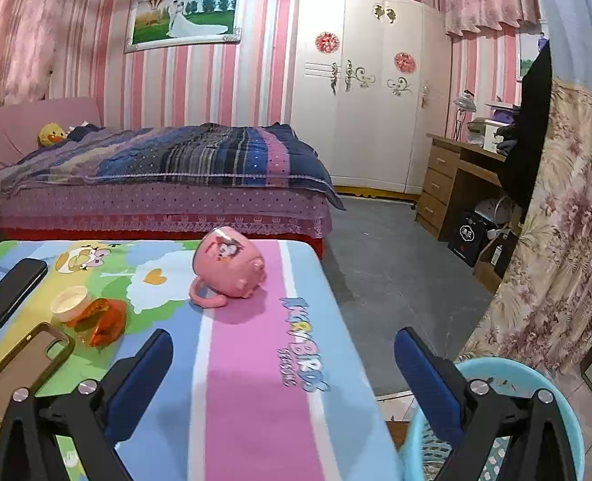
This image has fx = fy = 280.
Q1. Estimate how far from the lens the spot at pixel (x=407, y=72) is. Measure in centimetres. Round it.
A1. 208

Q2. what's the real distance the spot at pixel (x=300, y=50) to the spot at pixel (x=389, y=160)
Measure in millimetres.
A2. 1299

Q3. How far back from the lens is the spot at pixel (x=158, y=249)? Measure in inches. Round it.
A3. 16

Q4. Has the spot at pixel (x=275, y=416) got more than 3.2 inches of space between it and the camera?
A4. Yes

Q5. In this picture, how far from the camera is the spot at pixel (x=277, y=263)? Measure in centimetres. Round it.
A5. 41

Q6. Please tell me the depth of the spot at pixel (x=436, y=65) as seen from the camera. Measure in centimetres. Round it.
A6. 206

